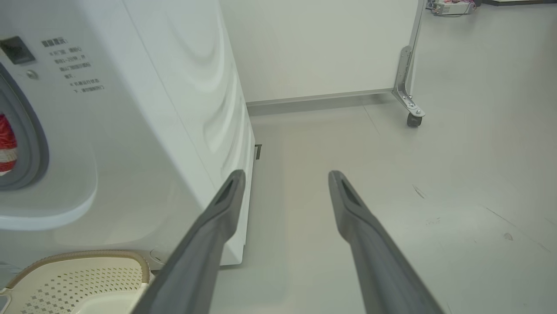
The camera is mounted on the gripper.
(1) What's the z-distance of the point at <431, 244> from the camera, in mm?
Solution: Somewhere near 484 mm.
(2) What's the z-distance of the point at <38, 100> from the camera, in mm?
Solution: Somewhere near 211 mm.
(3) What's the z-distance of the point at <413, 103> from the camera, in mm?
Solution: Somewhere near 792 mm.
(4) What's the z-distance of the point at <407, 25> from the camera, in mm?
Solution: Somewhere near 704 mm.
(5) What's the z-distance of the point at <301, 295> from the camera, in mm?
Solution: Somewhere near 443 mm.
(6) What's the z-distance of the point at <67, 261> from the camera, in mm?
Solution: Somewhere near 400 mm.
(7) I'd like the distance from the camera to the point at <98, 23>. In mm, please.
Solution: Around 160 mm.
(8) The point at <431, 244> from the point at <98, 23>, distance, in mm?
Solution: Looks like 660 mm.
